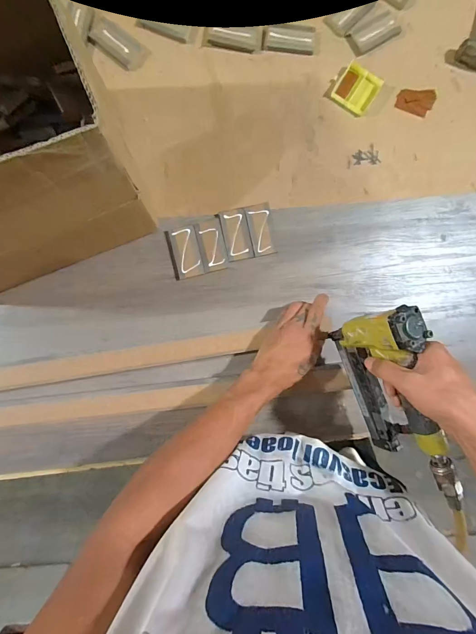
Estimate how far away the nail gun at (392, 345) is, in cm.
39.8
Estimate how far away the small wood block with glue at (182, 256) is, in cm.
50.0
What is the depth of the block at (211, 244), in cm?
50.1
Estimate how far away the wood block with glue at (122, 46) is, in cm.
50.7
